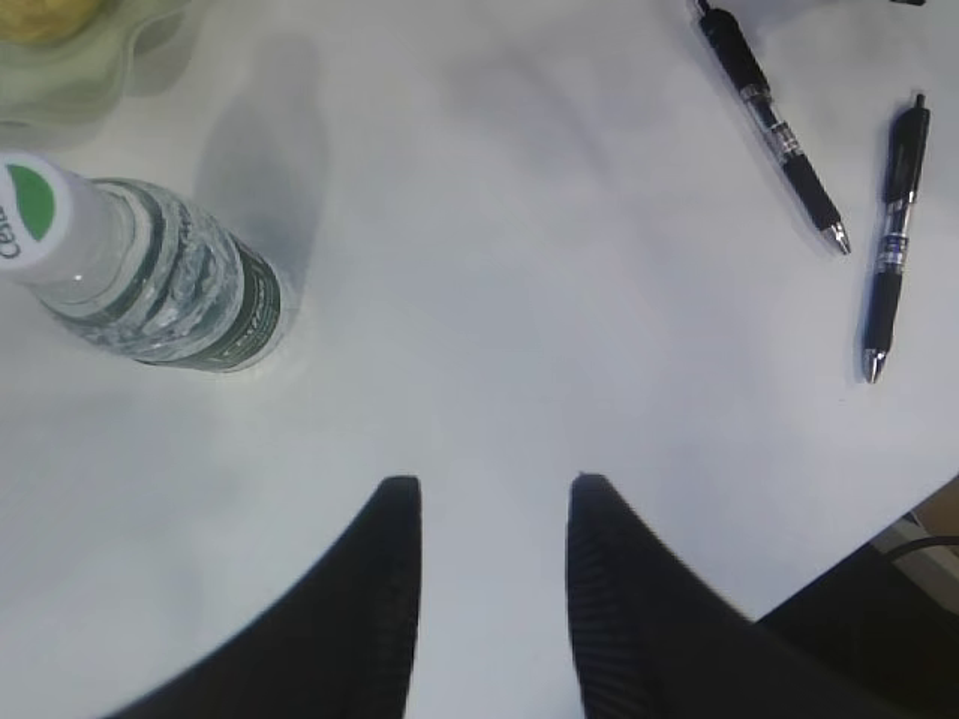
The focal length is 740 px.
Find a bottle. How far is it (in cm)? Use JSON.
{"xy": [128, 262], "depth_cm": 22.5}
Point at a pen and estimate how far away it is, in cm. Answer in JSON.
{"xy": [910, 131], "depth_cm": 37.0}
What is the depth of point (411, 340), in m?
0.36
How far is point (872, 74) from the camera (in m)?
0.38
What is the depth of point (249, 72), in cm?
37.8
